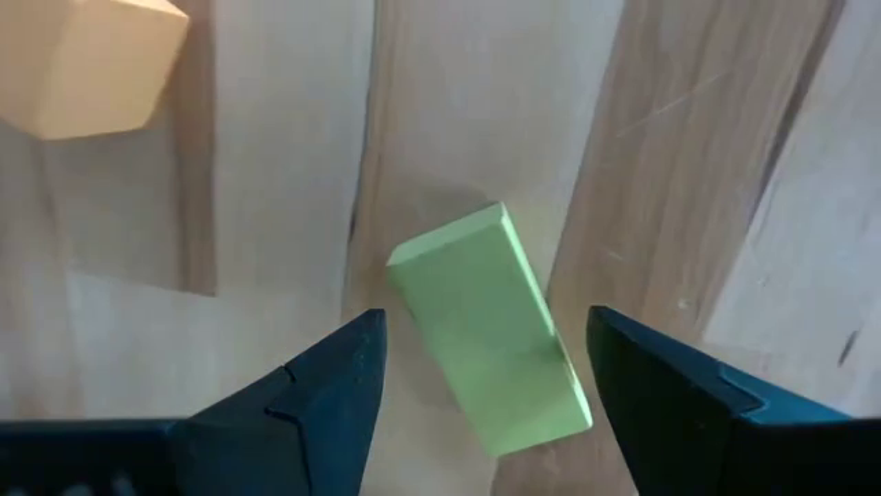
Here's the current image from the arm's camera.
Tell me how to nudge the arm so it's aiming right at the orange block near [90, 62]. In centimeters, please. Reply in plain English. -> Needs 7.9cm left and 5.9cm up to point at the orange block near [90, 62].
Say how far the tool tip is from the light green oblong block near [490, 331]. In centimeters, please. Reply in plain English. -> Estimated at 0.5cm.
